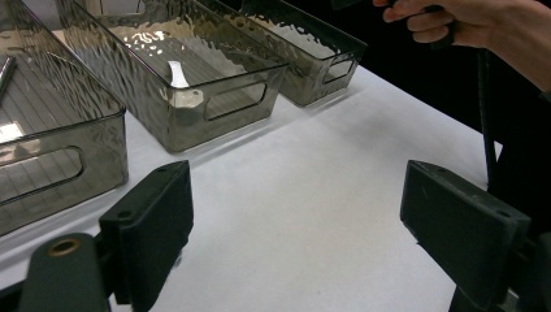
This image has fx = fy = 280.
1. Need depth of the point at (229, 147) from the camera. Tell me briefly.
In this image, the depth of the point at (229, 147) is roughly 31.0 cm.
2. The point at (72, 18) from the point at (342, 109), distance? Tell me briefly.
From the point at (72, 18) to the point at (342, 109) it is 36.8 cm.
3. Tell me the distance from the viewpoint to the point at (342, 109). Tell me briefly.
The point at (342, 109) has a depth from the camera of 44.0 cm.
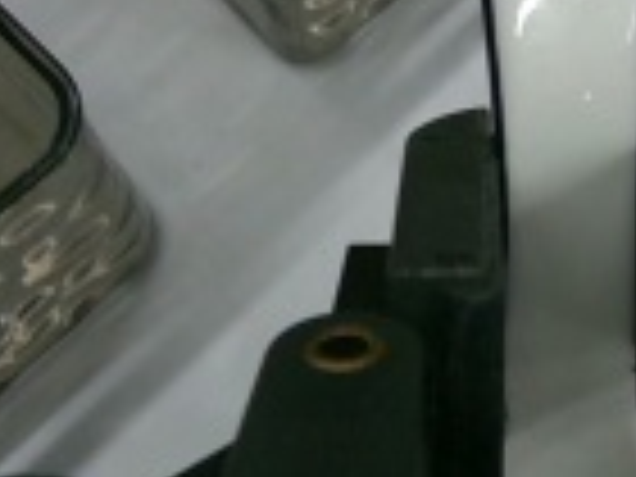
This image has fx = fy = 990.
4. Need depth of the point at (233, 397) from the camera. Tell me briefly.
In this image, the depth of the point at (233, 397) is roughly 21.4 cm.
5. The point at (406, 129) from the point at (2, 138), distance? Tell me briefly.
From the point at (406, 129) to the point at (2, 138) it is 8.8 cm.
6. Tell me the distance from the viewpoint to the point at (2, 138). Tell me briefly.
The point at (2, 138) has a depth from the camera of 22.7 cm.
